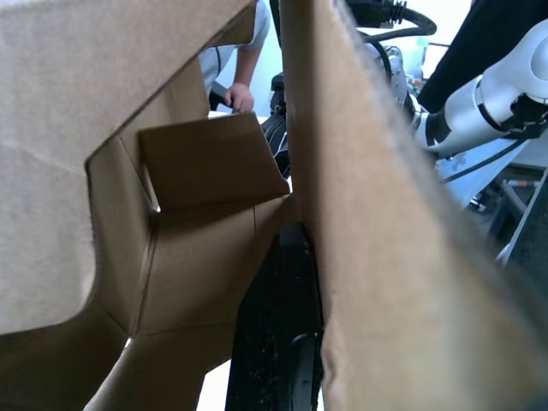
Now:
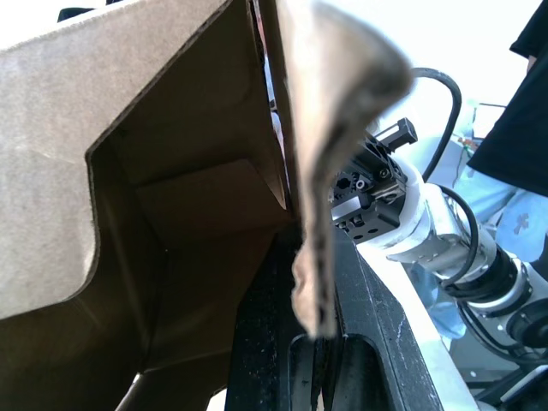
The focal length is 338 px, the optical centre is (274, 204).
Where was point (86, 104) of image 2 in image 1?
moved
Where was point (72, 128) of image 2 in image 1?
moved
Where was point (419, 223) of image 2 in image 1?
hidden
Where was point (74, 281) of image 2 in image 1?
on the gripper
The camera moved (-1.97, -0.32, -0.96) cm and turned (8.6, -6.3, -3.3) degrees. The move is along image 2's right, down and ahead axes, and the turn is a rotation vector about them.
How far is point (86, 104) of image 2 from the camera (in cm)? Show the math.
Match in image 1: it moved, so can't triangulate
Estimated depth ≈ 4.9 cm
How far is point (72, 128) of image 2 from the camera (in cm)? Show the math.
Match in image 1: it moved, so can't triangulate
Estimated depth ≈ 5.0 cm
